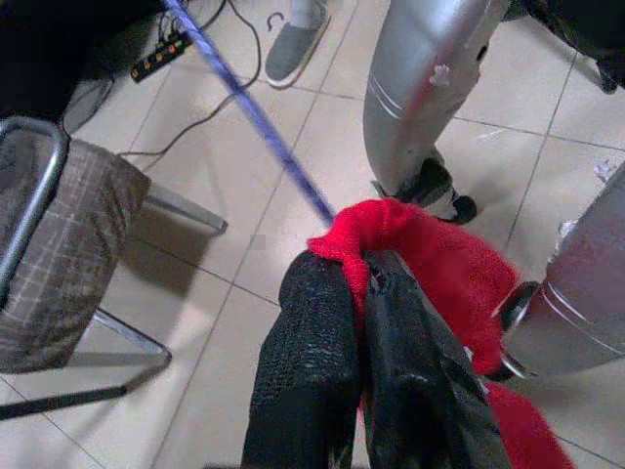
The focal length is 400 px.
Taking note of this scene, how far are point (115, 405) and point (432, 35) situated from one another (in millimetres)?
1107

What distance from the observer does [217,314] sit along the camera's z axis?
3.226 ft

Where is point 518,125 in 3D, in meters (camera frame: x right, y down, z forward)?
(0.438, -0.233, 0.840)

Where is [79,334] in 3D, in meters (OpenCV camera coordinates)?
(-0.429, 0.184, 0.731)

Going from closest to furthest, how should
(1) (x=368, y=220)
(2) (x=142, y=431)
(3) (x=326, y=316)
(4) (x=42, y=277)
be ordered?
1. (3) (x=326, y=316)
2. (1) (x=368, y=220)
3. (4) (x=42, y=277)
4. (2) (x=142, y=431)

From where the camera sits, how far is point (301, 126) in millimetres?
1032

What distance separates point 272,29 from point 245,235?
0.633m

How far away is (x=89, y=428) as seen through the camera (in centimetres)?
102.8

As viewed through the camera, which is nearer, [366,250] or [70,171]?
[366,250]

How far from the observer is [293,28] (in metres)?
1.120

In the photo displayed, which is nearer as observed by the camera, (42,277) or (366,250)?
(366,250)

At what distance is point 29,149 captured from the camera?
0.741 meters

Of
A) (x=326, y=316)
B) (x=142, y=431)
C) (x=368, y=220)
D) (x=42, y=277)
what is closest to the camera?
(x=326, y=316)

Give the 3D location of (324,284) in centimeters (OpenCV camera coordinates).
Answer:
(0.2, 0.9, 7.1)

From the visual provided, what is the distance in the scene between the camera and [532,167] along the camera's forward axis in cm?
80.8

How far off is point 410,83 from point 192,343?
854 millimetres

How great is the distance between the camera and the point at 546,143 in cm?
81.2

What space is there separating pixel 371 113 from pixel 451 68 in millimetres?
96

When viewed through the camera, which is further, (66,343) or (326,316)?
(66,343)

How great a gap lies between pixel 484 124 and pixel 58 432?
1.318 metres

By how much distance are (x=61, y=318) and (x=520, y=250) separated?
859 mm

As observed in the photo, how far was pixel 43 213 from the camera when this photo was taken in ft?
2.179

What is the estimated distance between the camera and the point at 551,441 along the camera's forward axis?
0.378 ft
